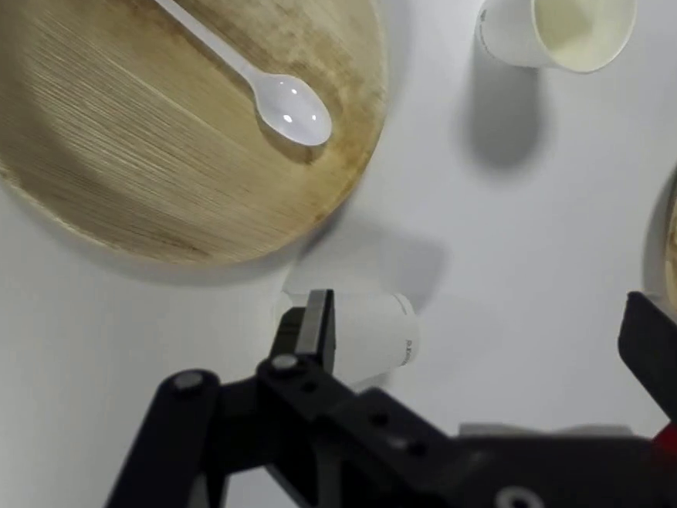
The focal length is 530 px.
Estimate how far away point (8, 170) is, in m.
0.299
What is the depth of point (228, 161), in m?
0.357
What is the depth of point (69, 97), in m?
0.318
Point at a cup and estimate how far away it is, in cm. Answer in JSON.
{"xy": [559, 15], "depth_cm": 38.3}
